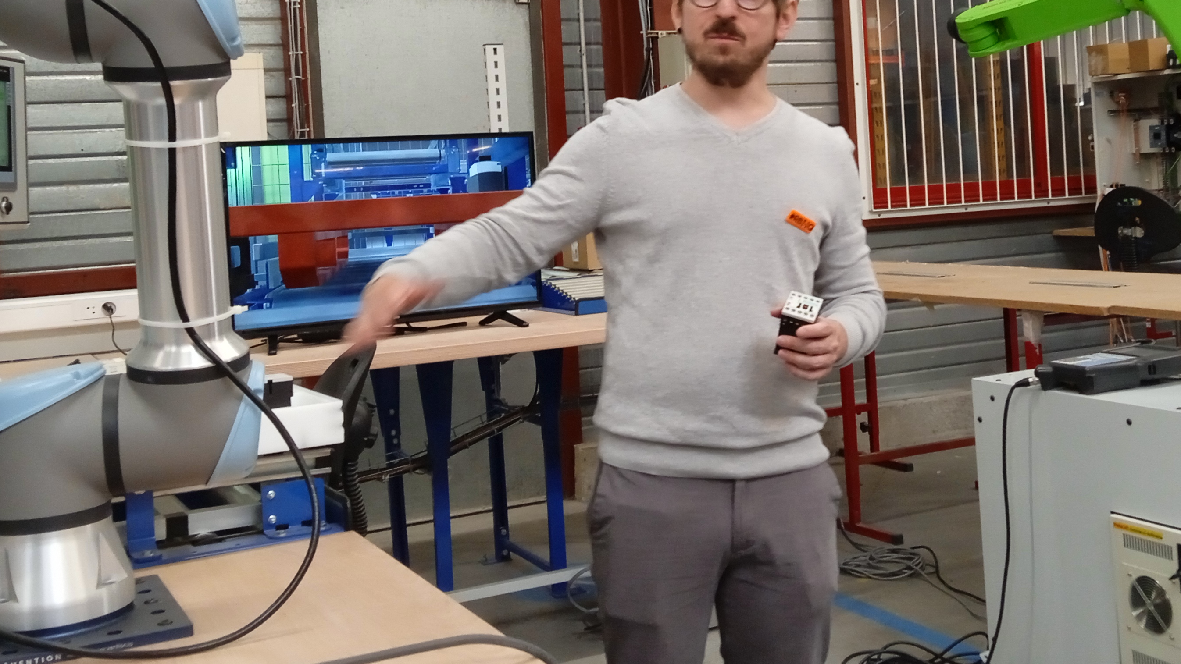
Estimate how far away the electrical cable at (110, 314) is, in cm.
390.2
